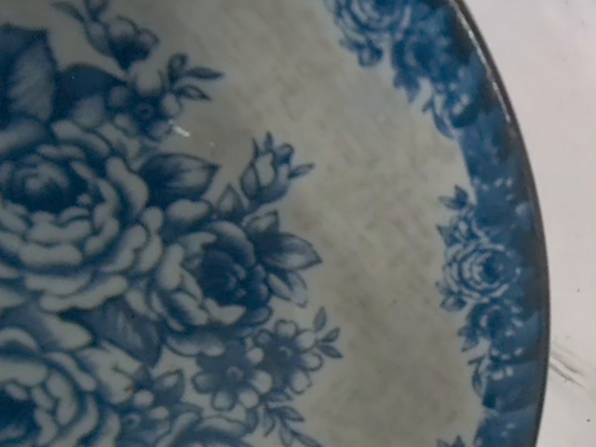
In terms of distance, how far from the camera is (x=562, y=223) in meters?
0.187

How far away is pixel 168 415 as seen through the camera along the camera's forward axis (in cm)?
12.6

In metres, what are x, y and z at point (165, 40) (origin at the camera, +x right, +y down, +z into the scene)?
(-0.018, -0.026, 0.120)

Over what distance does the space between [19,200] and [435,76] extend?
0.217ft

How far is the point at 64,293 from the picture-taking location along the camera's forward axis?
0.123 metres

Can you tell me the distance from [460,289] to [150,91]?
0.058 meters

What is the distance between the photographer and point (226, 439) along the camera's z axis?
12.5 centimetres

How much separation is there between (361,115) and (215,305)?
0.043 m

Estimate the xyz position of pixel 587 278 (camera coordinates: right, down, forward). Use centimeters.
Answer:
(9.1, 1.4, 19.1)

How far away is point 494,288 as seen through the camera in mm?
107

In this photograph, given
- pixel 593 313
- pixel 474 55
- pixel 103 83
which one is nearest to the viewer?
pixel 474 55

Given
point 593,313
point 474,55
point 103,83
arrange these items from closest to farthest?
point 474,55, point 103,83, point 593,313

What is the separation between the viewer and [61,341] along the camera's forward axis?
0.402 feet

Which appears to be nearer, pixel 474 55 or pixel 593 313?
pixel 474 55

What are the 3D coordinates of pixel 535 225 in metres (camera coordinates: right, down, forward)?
(0.039, -0.001, 0.103)

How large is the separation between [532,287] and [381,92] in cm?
4.0

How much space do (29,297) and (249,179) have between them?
38 millimetres

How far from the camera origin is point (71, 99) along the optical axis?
0.399ft

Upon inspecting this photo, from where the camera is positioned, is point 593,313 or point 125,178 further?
point 593,313

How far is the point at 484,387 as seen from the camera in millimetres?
106

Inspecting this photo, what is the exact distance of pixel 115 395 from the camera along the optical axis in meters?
0.124

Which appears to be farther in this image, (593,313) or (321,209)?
(593,313)
